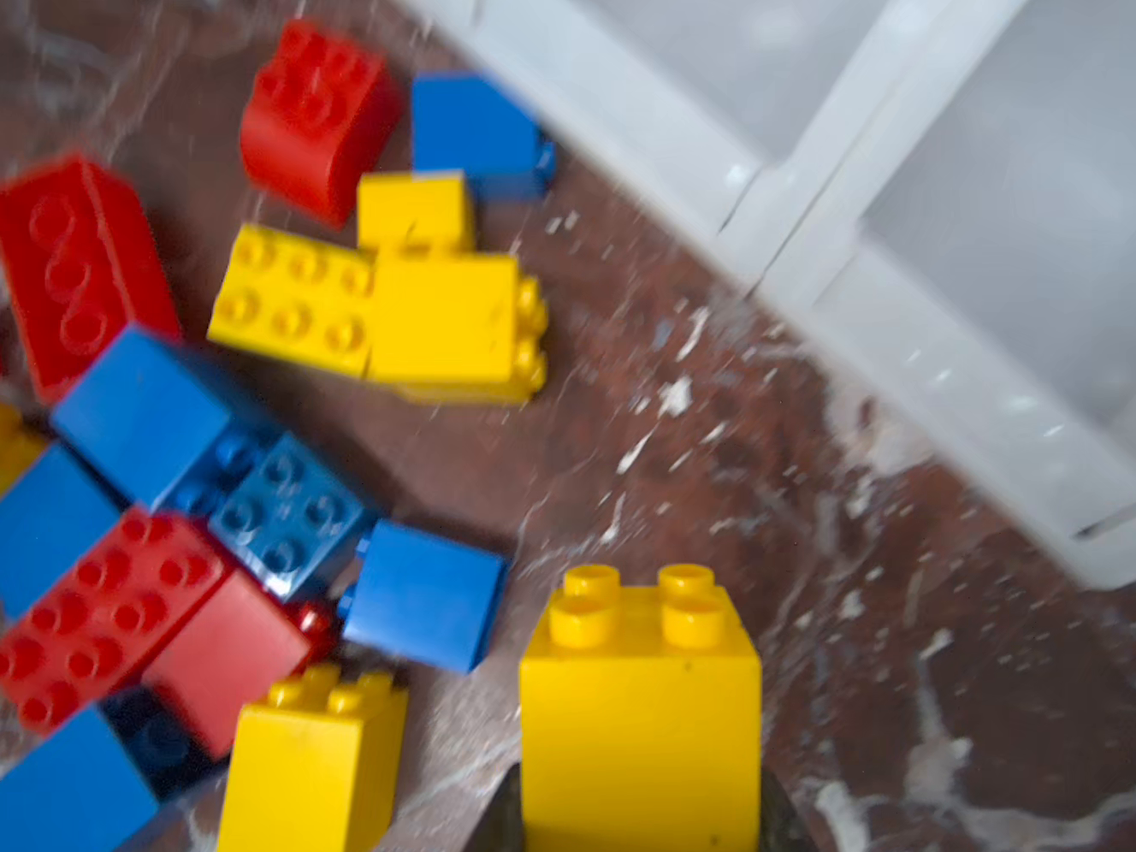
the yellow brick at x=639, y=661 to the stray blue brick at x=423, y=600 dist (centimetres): 11.0
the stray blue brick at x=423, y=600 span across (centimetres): 4.0
